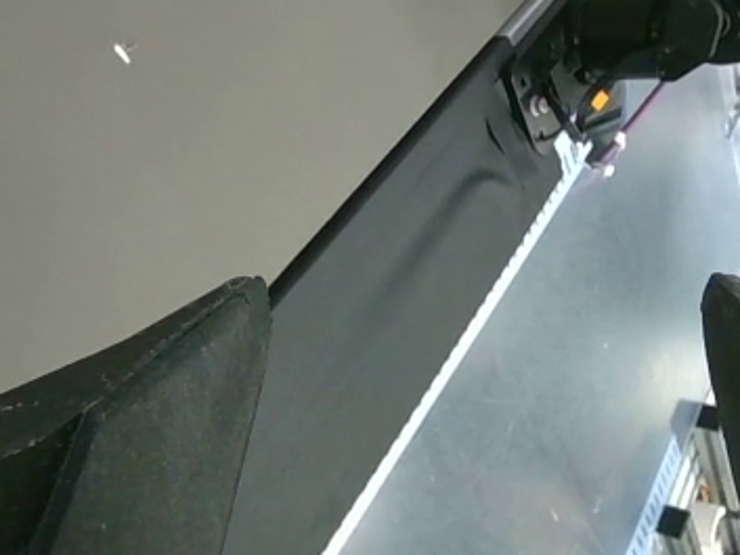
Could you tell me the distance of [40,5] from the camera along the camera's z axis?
0.891 ft

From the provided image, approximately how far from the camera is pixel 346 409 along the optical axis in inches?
16.35

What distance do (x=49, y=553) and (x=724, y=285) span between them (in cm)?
10.1

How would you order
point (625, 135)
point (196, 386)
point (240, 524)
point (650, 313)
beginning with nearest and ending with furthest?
point (196, 386) → point (240, 524) → point (625, 135) → point (650, 313)

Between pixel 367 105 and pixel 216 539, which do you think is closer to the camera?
pixel 216 539

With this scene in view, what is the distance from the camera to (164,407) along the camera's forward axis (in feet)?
0.354

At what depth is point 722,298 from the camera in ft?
0.423

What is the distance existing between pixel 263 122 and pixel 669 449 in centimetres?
60.4

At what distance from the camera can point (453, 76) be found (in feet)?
1.479

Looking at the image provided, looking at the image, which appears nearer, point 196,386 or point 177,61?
point 196,386

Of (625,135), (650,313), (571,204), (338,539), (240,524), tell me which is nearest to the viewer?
(240,524)

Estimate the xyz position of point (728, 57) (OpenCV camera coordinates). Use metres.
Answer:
(0.213, -0.130, 0.454)

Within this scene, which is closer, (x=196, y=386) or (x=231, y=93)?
(x=196, y=386)

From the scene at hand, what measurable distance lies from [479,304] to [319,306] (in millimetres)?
138

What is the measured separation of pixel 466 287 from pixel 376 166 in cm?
11.0

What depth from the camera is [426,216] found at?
0.443m

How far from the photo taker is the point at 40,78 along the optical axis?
27.6 cm

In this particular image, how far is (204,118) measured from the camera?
327mm

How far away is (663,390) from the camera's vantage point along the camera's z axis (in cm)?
76.3

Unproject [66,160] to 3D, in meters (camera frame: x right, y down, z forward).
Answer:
(-0.102, -0.040, 0.288)

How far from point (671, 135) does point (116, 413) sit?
70.0cm

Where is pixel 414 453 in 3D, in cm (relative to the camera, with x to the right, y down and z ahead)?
(2.6, 9.6, 46.3)

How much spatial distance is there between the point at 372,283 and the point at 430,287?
0.050 m
